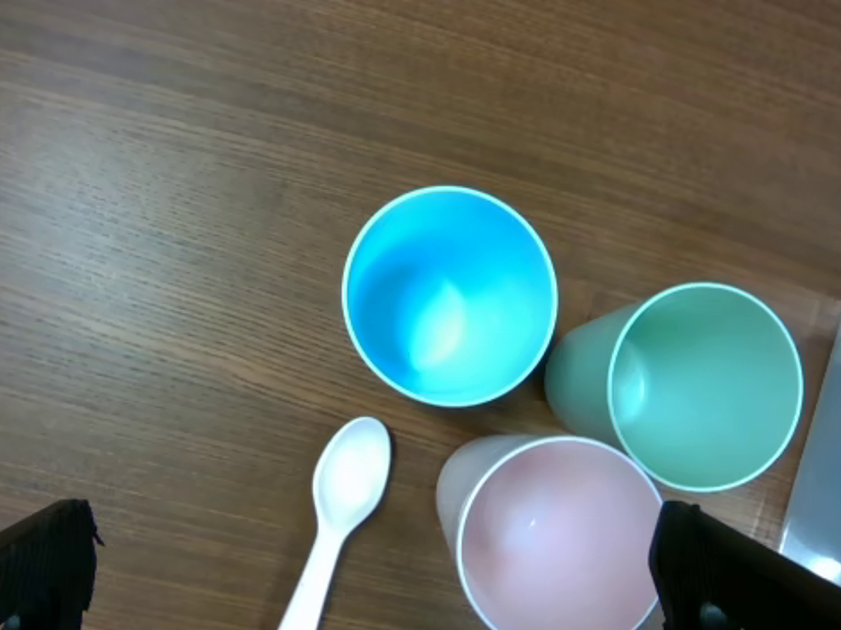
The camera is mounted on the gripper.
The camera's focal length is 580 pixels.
**Compute the lateral displacement of the blue cup at pixel column 448, row 296 from the center of the fingertips. (in metres)**
right: 0.035

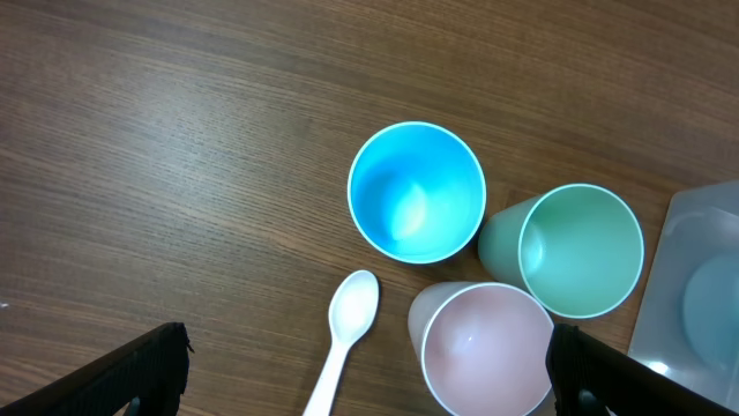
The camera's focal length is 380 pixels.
**Compute the lateral displacement of the blue cup at pixel column 417, row 191 from the center of the fingertips. (in metres)**
right: 0.036

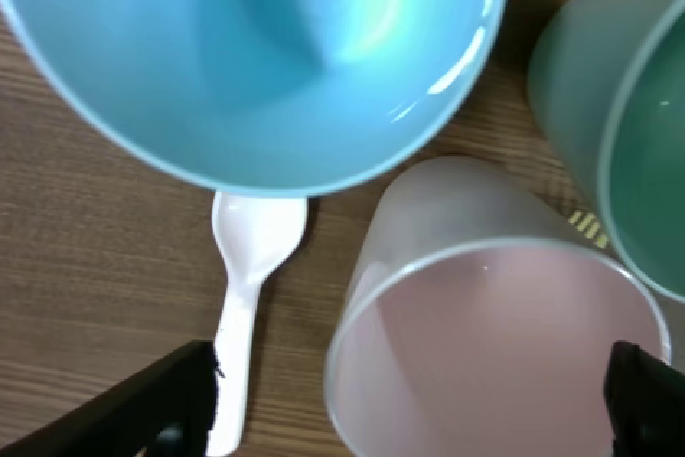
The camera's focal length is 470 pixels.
**Compute the lateral displacement of the white spoon at pixel column 248, row 284 from the center of the fingertips. (in metres)**
left: 0.062

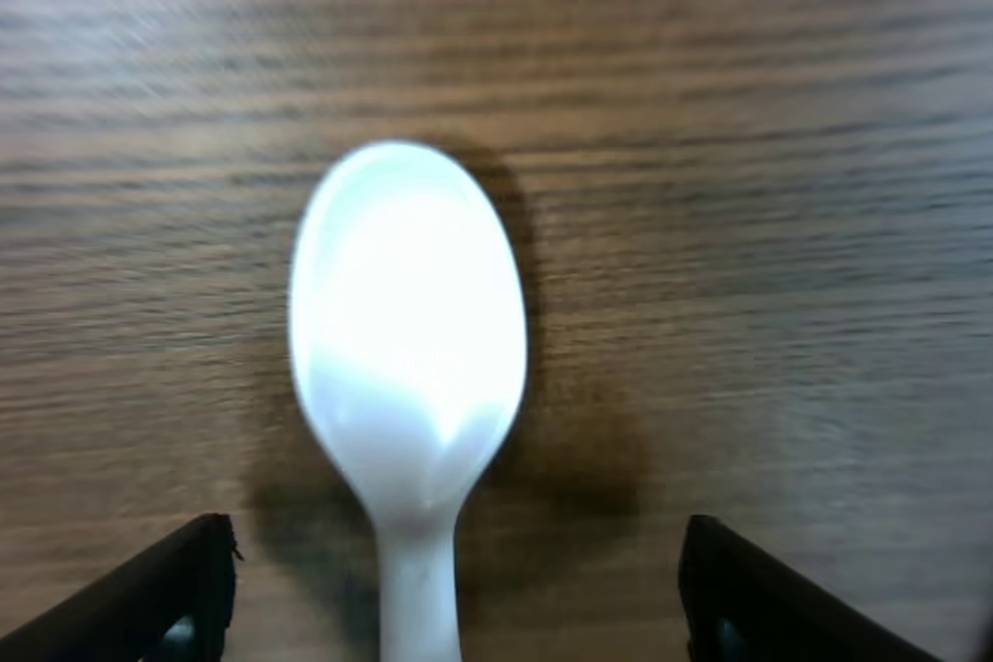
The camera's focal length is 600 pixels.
**Compute the lateral displacement of the spoon at pixel column 407, row 331 from the center of the fingertips. (in metres)**
left: 0.006

